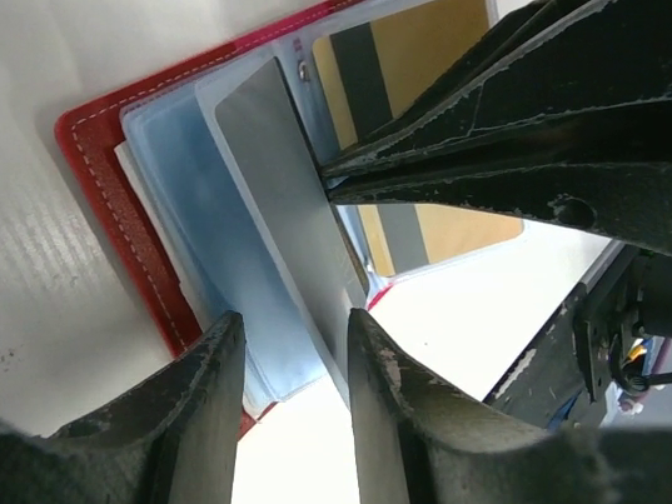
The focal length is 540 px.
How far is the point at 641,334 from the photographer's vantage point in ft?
1.324

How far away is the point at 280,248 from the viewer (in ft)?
0.453

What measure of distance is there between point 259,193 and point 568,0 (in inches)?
3.52

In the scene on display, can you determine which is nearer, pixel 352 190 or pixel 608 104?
pixel 608 104

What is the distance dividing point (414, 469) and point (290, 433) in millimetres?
128

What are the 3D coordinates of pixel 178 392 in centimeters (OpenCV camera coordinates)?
(-2.6, 2.3, 8.8)

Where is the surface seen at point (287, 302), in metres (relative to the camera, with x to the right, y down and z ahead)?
(-0.015, 0.015, 0.161)

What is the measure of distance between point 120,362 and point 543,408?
0.889 feet

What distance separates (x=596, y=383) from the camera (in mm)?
369

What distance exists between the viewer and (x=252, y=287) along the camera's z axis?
0.154m

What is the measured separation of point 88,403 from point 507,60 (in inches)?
4.95

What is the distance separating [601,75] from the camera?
0.101m

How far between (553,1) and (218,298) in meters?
0.117

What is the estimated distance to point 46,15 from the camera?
0.116 metres

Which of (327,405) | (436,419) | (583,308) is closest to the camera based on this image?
(436,419)

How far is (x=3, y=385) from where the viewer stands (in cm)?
11.5

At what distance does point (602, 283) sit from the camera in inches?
14.77

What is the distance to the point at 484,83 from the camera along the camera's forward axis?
12.2 cm

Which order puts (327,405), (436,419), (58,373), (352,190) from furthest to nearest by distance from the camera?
(327,405)
(352,190)
(58,373)
(436,419)

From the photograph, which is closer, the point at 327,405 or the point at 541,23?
the point at 541,23

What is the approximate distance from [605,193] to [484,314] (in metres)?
0.164

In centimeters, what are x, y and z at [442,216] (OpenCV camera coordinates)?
(3.5, -1.2, 18.5)

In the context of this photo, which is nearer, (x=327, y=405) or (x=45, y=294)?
(x=45, y=294)
